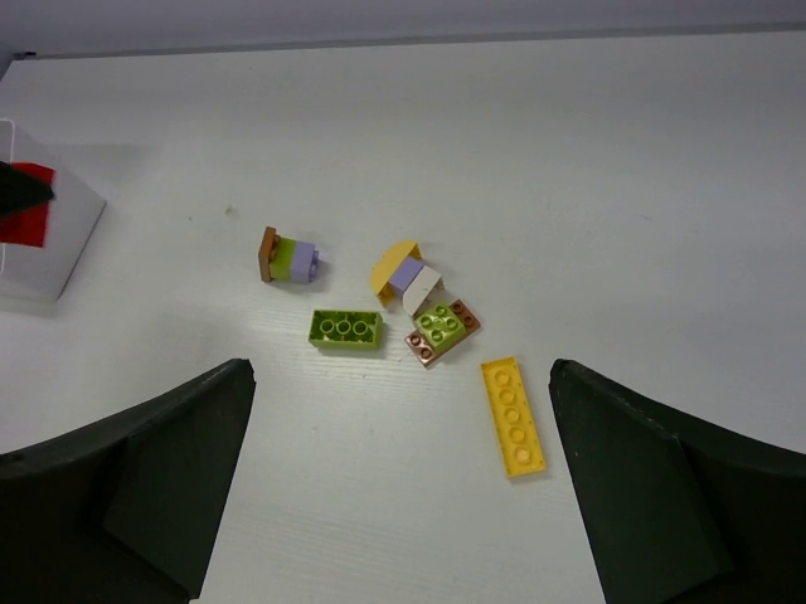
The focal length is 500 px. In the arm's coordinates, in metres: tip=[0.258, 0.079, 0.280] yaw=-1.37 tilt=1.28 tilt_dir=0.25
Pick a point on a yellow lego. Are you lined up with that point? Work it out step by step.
Yellow lego: pixel (516, 430)
Spot straight below the gripper: (468, 465)
Error right in the picture ≈ 0.041 m
Error up in the picture ≈ 0.026 m
Picture right, in the arm's axes = (cos(yaw), sin(yaw)) = (cos(-1.37), sin(-1.37)) = (0.199, -0.980)
Picture up, in the arm's axes = (-sin(yaw), cos(yaw)) = (0.980, 0.199)
Move = error right × picture right + error up × picture up = 0.041 × (0.199, -0.980) + 0.026 × (0.980, 0.199) = (0.034, -0.035) m
Target = tip + move = (0.258, 0.079) + (0.034, -0.035) = (0.292, 0.044) m
Distance to move = √(0.034² + (-0.035)²) = 0.049 m
Lined up (within 0.02 m)? 0.049 ≥ 0.02, so no
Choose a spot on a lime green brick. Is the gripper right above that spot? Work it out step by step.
Lime green brick: pixel (441, 326)
Spot straight below the gripper: (468, 465)
Error right in the picture ≈ -0.015 m
Error up in the picture ≈ 0.112 m
Picture right, in the arm's axes = (cos(yaw), sin(yaw)) = (cos(-1.37), sin(-1.37)) = (0.199, -0.980)
Picture up, in the arm's axes = (-sin(yaw), cos(yaw)) = (0.980, 0.199)
Move = error right × picture right + error up × picture up = -0.015 × (0.199, -0.980) + 0.112 × (0.980, 0.199) = (0.107, 0.037) m
Target = tip + move = (0.258, 0.079) + (0.107, 0.037) = (0.365, 0.116) m
Distance to move = √(0.107² + 0.037²) = 0.113 m
Lined up (within 0.02 m)? 0.113 ≥ 0.02, so no
